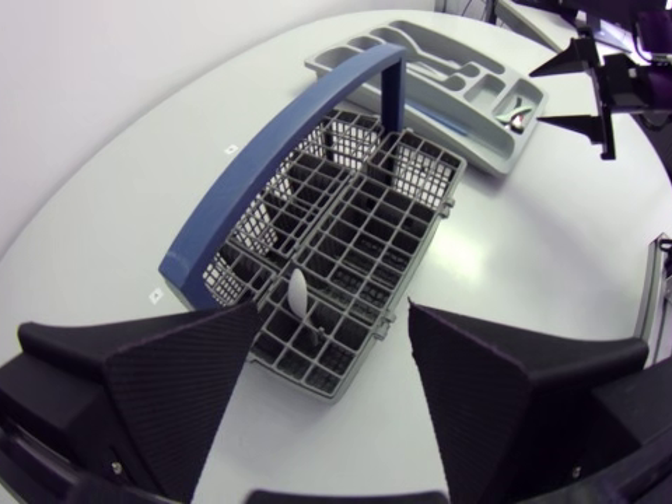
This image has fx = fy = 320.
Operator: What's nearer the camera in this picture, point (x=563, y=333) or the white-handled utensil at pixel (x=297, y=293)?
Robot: That's the white-handled utensil at pixel (x=297, y=293).
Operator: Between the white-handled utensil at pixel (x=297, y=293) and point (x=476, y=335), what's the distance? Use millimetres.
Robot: roughly 130 mm
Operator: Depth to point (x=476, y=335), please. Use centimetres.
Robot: It's about 6.4 cm away.
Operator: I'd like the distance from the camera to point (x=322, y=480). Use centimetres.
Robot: 23.8 cm, roughly.
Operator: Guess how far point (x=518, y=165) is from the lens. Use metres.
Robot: Roughly 0.397 m from the viewpoint.
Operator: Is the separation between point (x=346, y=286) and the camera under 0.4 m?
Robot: Yes
